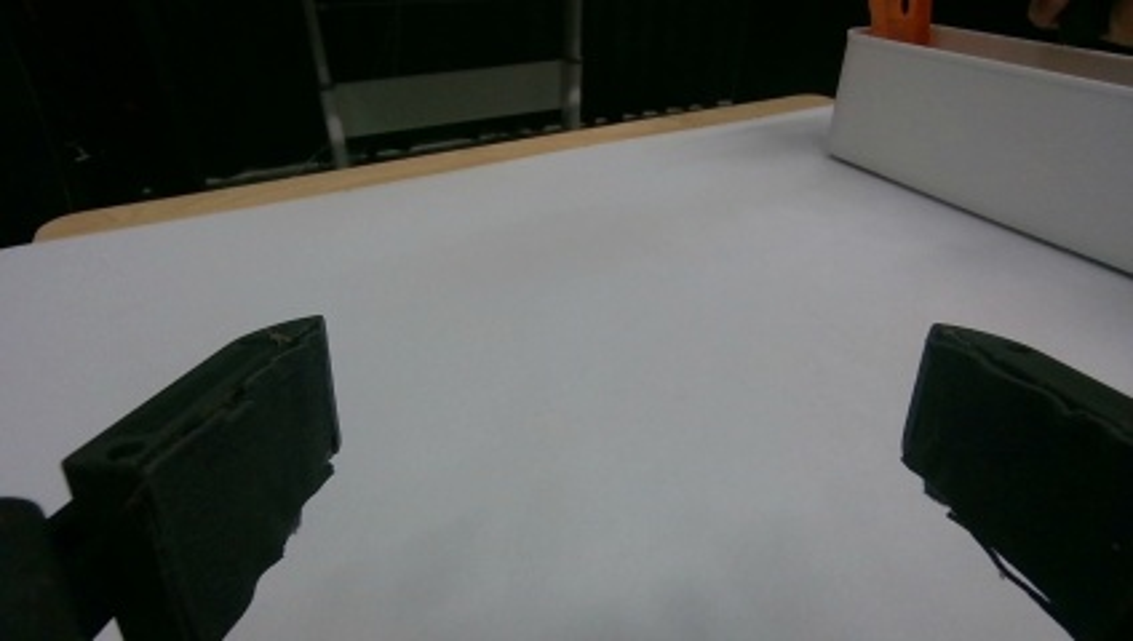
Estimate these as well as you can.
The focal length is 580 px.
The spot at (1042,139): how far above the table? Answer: 60 mm
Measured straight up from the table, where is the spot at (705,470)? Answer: 0 mm
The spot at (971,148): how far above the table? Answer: 44 mm
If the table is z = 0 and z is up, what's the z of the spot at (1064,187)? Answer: 38 mm
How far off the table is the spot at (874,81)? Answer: 68 mm
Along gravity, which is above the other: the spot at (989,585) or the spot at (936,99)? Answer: The spot at (936,99)
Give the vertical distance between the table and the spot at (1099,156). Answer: 59 mm
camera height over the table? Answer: 166 mm
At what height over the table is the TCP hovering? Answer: 94 mm
